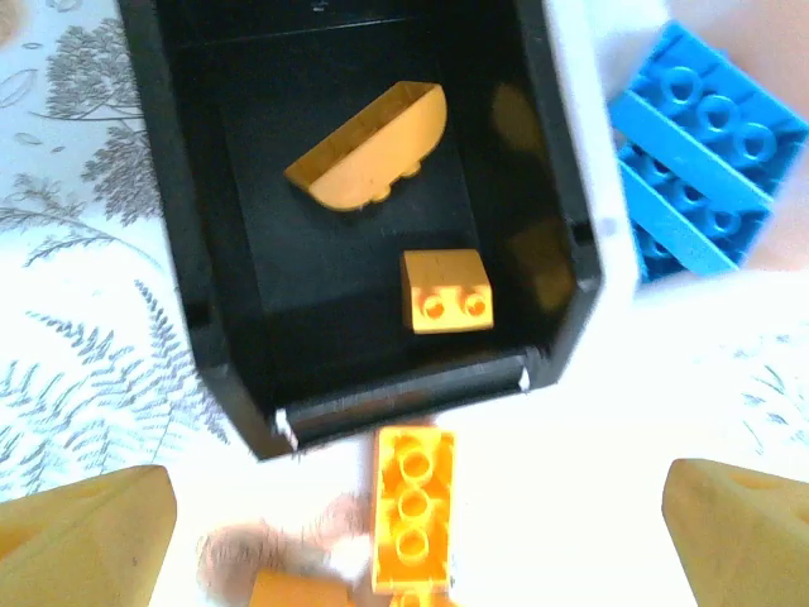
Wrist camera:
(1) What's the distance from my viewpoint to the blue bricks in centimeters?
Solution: 16.6
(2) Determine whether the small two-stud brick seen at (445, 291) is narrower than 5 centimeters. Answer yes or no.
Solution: Yes
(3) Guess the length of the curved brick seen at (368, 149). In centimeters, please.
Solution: 6.3
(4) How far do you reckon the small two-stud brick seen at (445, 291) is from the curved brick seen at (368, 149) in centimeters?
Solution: 6.0
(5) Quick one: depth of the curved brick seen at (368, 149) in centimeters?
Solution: 18.0
